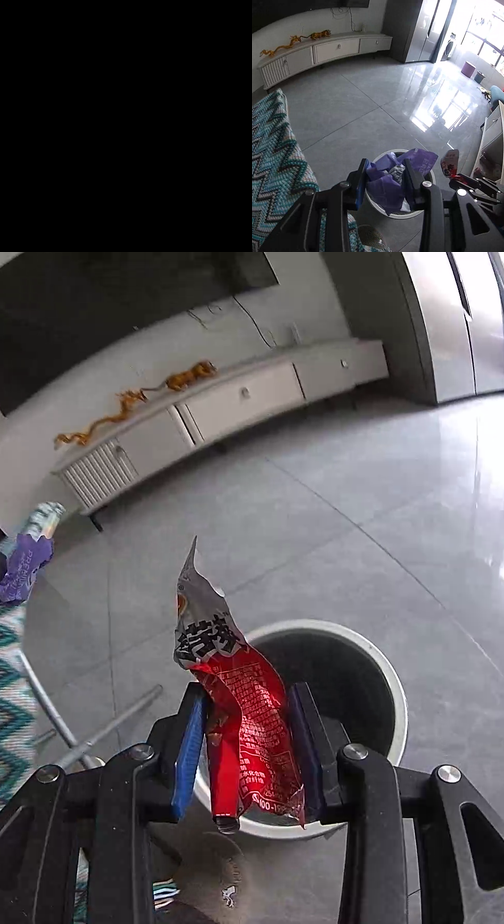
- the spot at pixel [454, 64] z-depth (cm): 270.2
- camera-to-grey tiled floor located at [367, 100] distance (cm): 97.9
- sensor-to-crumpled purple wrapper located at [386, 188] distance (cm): 9.1
